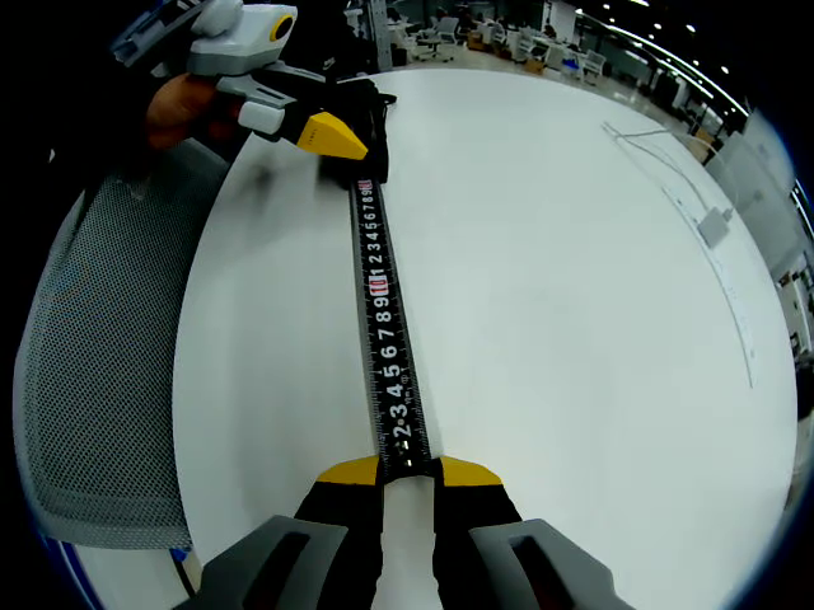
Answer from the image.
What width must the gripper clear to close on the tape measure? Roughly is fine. Close to 22 mm.
